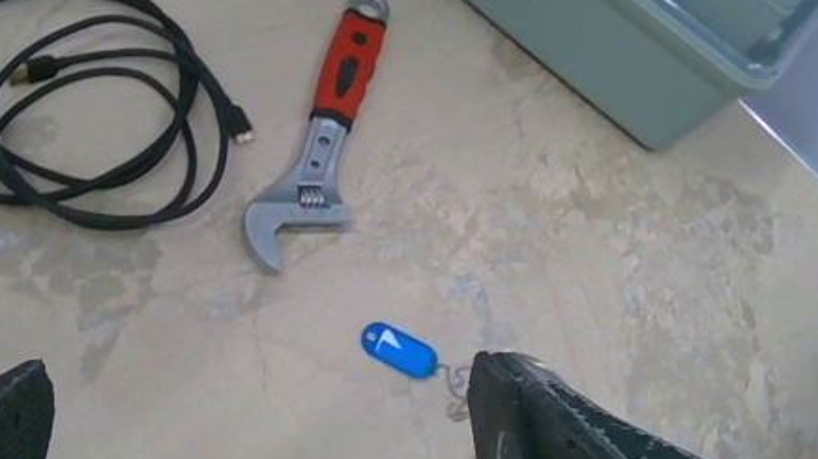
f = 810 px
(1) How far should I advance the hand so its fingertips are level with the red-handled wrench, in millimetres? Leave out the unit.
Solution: 274
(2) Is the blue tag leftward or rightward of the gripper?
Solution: right
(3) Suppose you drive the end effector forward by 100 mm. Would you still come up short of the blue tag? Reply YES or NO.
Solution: YES
